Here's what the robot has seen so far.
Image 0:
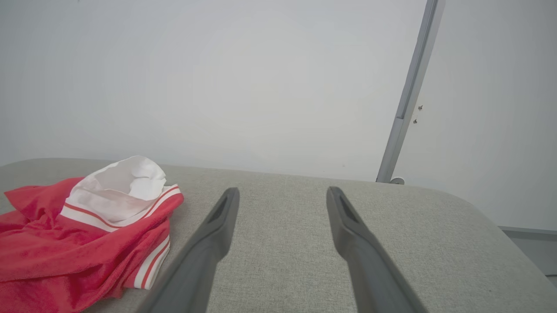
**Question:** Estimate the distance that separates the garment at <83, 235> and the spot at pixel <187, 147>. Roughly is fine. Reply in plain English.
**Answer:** Straight-line distance, the garment at <83, 235> to the spot at pixel <187, 147>: 420 mm.

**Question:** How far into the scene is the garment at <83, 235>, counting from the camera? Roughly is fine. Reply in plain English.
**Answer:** The garment at <83, 235> appears at a camera distance of 223 mm.

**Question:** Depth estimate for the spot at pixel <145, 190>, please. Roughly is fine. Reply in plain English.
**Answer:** As far as I can tell, the spot at pixel <145, 190> is 294 mm from the camera.

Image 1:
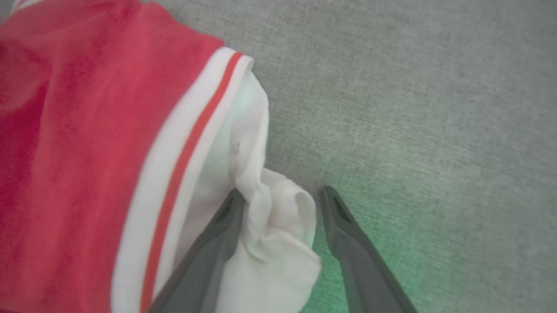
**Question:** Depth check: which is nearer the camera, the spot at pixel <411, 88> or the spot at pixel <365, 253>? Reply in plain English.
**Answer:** In the depth comparison of the spot at pixel <411, 88> and the spot at pixel <365, 253>, the closer one is the spot at pixel <365, 253>.

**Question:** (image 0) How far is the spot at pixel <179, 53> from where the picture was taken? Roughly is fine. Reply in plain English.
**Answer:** The z-distance from the camera to the spot at pixel <179, 53> is 514 mm.

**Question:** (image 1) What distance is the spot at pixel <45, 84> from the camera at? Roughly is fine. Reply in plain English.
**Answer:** The spot at pixel <45, 84> has a depth from the camera of 95 mm.

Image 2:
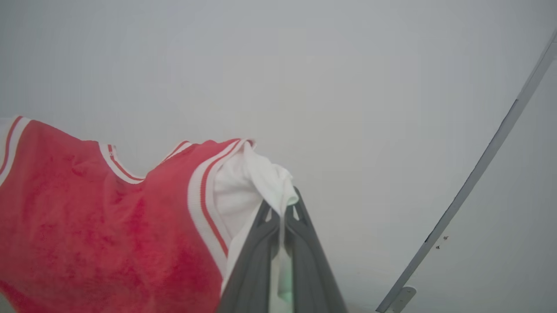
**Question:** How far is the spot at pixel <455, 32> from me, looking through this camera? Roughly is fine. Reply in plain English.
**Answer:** As far as I can tell, the spot at pixel <455, 32> is 328 mm from the camera.

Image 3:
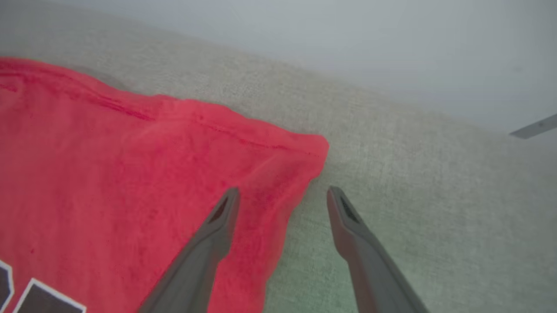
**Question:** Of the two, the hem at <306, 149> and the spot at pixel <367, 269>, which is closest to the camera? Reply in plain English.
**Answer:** From the camera's viewpoint, the closer of the hem at <306, 149> and the spot at pixel <367, 269> is the spot at pixel <367, 269>.

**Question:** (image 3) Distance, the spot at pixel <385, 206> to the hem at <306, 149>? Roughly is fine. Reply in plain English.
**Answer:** As the crow flies, the spot at pixel <385, 206> to the hem at <306, 149> is 73 mm.

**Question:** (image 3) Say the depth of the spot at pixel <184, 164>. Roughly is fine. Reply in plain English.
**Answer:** Relative to the camera, the spot at pixel <184, 164> sits at a depth of 168 mm.

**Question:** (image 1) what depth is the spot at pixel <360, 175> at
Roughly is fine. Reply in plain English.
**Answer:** In camera coordinates, the spot at pixel <360, 175> has a depth of 98 mm.

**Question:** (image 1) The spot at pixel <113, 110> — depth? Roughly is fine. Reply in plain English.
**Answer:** The spot at pixel <113, 110> sits 92 mm from the camera.

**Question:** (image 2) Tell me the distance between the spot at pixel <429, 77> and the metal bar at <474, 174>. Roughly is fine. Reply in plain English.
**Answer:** As the crow flies, the spot at pixel <429, 77> to the metal bar at <474, 174> is 239 mm.

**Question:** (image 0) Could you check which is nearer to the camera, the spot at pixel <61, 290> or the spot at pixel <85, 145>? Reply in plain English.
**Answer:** Checking the spot at pixel <61, 290> against the spot at pixel <85, 145>, the one with less depth is the spot at pixel <61, 290>.

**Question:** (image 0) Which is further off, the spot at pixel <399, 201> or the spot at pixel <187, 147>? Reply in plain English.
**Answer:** Of the spot at pixel <399, 201> and the spot at pixel <187, 147>, the camera is farther from the spot at pixel <187, 147>.

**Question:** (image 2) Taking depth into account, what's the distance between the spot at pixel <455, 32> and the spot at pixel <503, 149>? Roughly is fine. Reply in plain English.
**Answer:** As the crow flies, the spot at pixel <455, 32> to the spot at pixel <503, 149> is 270 mm.

